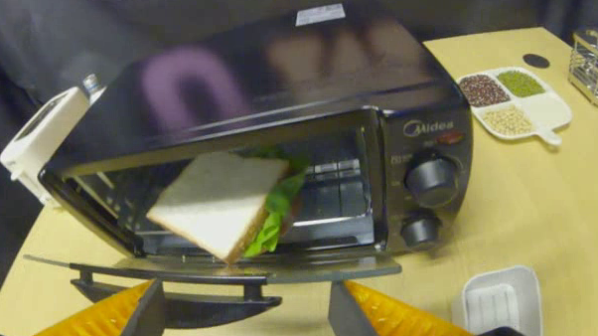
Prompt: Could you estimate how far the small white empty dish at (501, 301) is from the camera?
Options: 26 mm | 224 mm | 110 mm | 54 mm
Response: 224 mm

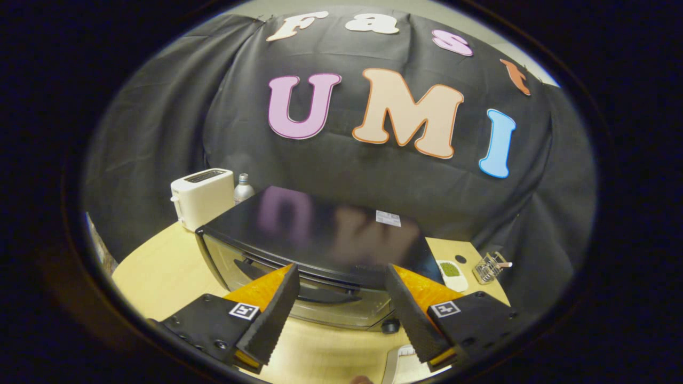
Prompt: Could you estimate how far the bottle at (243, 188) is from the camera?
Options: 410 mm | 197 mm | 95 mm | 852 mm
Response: 410 mm

